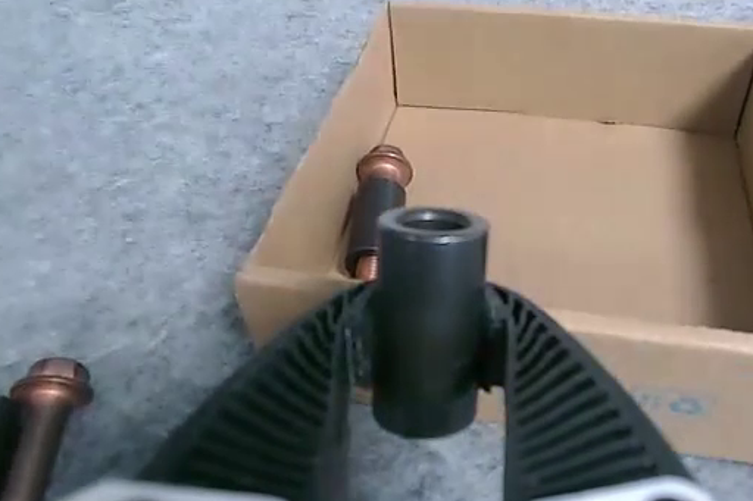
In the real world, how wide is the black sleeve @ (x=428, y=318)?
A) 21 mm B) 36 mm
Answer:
A)
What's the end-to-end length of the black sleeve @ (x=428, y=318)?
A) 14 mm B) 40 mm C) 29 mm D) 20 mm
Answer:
B)
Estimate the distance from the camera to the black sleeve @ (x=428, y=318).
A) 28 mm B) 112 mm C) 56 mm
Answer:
B)
